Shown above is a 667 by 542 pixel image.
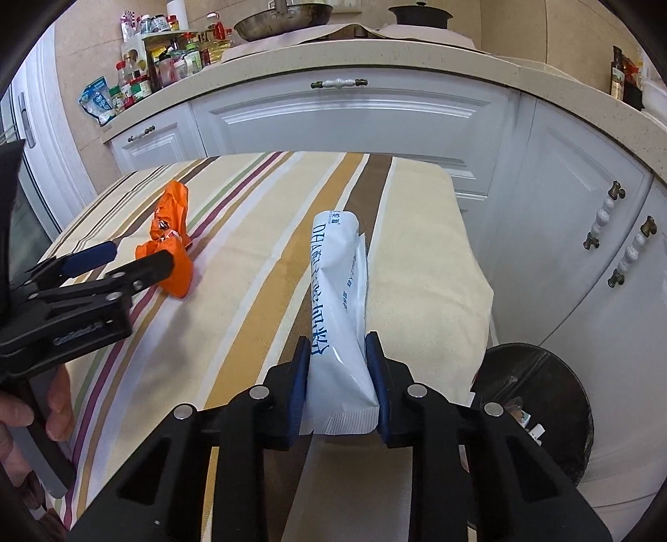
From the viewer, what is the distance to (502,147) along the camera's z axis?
0.467 meters

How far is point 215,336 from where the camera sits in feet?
0.469

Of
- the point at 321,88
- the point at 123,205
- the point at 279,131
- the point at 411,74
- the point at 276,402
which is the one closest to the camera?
the point at 276,402

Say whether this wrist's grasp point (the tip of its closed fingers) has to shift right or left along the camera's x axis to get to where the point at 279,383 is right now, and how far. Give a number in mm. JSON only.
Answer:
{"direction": "left", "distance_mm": 21}

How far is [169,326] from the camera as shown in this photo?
15.0cm

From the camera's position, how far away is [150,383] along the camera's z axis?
121 mm

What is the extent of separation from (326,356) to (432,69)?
1.888 feet

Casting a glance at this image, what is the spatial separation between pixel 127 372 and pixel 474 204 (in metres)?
0.769

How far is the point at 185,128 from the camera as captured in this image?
1.659ft

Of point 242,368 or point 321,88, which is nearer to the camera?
point 242,368

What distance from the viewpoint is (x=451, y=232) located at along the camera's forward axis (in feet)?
0.628

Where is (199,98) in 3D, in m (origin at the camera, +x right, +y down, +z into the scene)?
(-0.347, -0.458, 0.452)

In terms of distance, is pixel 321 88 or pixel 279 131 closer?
pixel 321 88

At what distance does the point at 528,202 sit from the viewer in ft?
1.401

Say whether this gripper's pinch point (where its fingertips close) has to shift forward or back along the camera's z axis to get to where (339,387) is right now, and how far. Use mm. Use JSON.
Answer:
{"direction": "back", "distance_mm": 42}

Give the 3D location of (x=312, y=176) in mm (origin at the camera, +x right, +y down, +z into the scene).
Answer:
(-28, -116, 269)

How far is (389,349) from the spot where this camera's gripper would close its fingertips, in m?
0.027

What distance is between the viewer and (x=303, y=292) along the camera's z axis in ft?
0.527

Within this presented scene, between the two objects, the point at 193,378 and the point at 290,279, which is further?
the point at 290,279

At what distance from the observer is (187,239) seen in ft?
0.620

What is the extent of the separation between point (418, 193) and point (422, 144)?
382 millimetres

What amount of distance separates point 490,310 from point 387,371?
11.1 cm

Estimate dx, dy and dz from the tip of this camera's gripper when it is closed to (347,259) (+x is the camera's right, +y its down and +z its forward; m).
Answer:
(0.004, -0.047, 0.002)

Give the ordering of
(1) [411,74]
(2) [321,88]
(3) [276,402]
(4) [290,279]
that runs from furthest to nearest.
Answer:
(2) [321,88] → (1) [411,74] → (4) [290,279] → (3) [276,402]

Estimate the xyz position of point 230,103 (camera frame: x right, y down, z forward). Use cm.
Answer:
(-25.8, -42.8, 47.1)

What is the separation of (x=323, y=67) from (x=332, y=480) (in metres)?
0.618

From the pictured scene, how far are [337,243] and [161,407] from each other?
0.143 m
